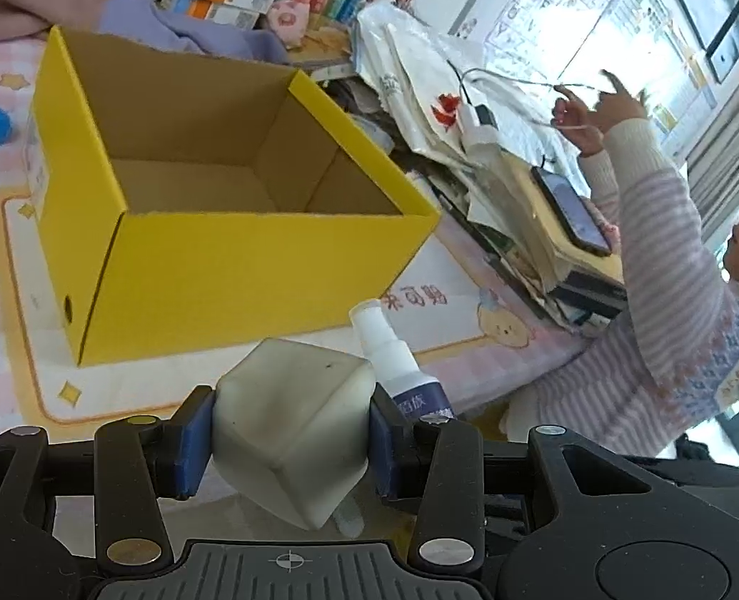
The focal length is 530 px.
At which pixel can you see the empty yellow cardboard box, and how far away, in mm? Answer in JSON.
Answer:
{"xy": [218, 266], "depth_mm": 266}

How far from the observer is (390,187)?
0.39m

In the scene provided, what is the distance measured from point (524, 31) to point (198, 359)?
59.08 inches

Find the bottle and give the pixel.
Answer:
(393, 367)

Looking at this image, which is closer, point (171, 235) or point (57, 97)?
point (171, 235)

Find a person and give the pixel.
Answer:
(670, 317)

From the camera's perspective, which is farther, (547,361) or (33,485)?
(547,361)

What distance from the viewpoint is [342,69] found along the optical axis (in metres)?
0.73

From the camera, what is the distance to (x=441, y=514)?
72 mm

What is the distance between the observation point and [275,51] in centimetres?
71.3

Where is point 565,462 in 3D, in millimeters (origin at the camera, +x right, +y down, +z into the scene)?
(35, 28, 86)

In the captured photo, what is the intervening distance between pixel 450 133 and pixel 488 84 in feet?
0.88

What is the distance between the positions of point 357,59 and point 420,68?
0.13 metres

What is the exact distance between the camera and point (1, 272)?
0.877ft

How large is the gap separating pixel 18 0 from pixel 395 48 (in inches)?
20.22

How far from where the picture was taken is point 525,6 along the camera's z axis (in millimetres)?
1338

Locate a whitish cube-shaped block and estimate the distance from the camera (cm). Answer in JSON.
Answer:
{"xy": [292, 435], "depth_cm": 11.5}

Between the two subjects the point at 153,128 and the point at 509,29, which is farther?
the point at 509,29

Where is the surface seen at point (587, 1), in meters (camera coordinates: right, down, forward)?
(0.751, -0.946, 1.442)

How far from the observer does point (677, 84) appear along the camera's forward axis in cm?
222.9

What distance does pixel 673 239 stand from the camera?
48.6cm
